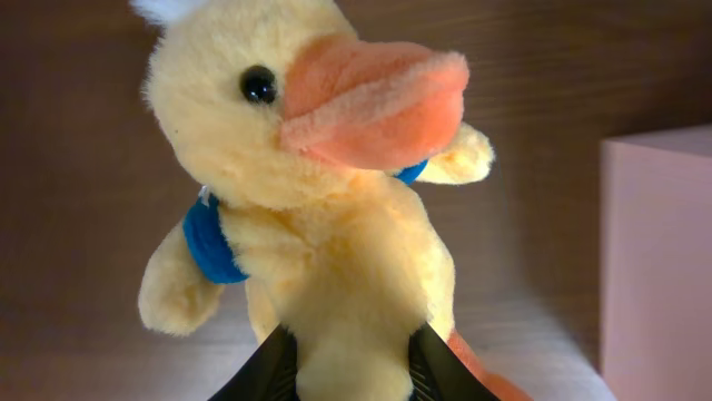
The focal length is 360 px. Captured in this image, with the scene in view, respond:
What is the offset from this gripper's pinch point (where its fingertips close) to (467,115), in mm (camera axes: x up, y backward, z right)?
(93, -152, 77)

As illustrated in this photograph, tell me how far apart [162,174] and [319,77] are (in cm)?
26.5

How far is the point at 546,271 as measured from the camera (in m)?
0.266

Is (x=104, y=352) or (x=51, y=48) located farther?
(x=104, y=352)

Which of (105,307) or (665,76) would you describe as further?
(105,307)

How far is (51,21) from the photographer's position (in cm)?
27.3

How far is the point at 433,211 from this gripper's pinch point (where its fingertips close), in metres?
0.183

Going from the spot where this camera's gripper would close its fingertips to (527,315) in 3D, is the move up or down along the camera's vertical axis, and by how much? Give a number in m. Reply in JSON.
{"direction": "down", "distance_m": 0.054}

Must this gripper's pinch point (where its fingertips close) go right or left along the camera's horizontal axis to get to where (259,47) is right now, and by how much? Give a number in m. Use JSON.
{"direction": "left", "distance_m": 0.018}

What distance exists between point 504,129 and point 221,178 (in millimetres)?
216

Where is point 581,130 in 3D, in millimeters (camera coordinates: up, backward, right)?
(47, -239, 150)

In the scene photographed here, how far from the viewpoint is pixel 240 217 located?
8.3cm

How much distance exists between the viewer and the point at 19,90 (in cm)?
29.1

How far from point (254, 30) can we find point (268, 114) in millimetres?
16

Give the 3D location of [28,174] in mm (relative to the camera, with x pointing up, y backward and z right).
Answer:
(24, -309, -285)

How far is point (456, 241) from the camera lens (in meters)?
0.270

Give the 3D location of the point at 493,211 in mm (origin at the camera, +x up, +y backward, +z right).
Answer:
(-7, -261, 99)

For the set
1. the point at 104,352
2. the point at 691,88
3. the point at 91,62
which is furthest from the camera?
the point at 104,352

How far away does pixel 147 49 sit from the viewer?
0.268 metres

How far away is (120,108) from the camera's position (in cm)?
28.2

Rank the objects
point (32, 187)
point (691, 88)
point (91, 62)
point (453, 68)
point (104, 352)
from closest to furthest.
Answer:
point (453, 68) < point (691, 88) < point (91, 62) < point (32, 187) < point (104, 352)

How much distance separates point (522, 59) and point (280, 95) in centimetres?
21.4

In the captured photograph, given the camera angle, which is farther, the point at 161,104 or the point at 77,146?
the point at 77,146

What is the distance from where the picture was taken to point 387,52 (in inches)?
2.84

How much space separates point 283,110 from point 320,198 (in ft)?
0.068

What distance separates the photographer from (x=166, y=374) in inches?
13.43
